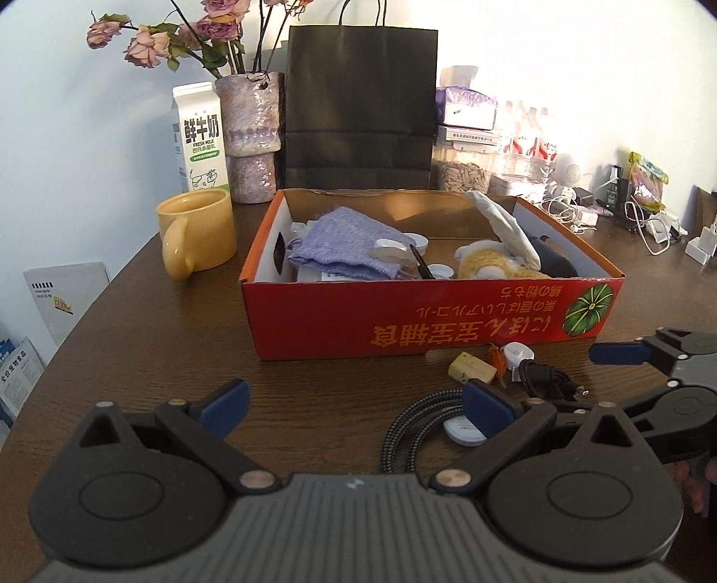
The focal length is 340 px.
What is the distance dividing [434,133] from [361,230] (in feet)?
1.017

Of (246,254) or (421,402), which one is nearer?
(421,402)

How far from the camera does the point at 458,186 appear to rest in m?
0.565

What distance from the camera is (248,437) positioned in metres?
0.192

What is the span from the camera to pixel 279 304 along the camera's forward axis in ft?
0.707

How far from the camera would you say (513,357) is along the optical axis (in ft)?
0.788

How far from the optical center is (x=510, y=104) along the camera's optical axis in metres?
0.565

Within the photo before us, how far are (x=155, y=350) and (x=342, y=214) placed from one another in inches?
9.16

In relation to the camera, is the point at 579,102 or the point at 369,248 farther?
the point at 579,102

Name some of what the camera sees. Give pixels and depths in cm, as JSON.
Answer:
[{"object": "worktop", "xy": [134, 340], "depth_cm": 26.0}]

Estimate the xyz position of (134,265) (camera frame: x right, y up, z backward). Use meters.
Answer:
(-0.302, 0.047, -0.381)

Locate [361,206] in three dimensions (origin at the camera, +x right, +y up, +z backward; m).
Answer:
(0.006, 0.117, -0.407)

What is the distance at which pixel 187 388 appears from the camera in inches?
8.71

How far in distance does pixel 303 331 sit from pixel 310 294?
32mm

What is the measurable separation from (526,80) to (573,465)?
776 millimetres

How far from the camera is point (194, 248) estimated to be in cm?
34.0

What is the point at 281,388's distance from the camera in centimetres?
22.8

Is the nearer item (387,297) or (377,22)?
(387,297)
